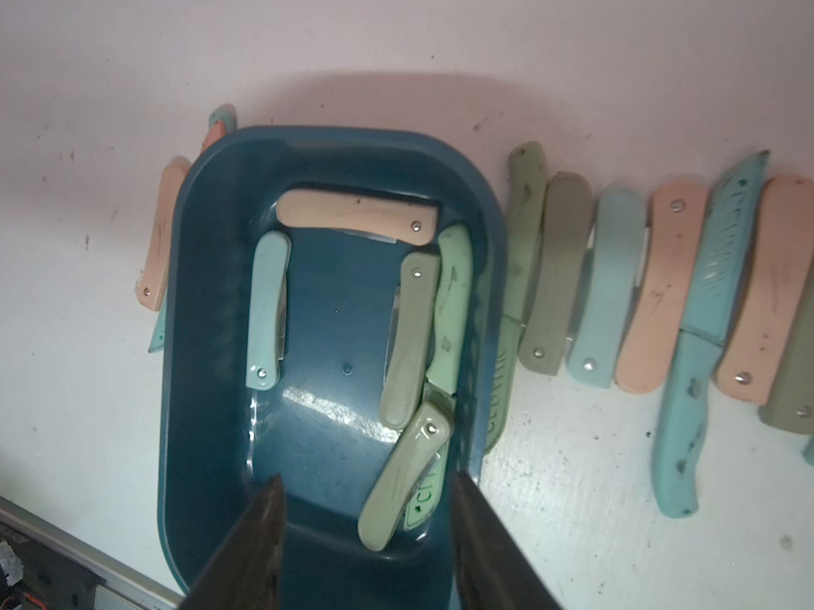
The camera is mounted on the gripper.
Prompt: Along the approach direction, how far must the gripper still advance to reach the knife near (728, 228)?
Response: 11.6 cm

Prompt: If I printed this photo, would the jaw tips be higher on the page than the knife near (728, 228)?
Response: no

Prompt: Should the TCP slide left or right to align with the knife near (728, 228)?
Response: right

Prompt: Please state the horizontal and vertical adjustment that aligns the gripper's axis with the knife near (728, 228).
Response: right: 16.9 cm, then up: 2.4 cm

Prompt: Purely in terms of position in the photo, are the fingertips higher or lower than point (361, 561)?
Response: higher

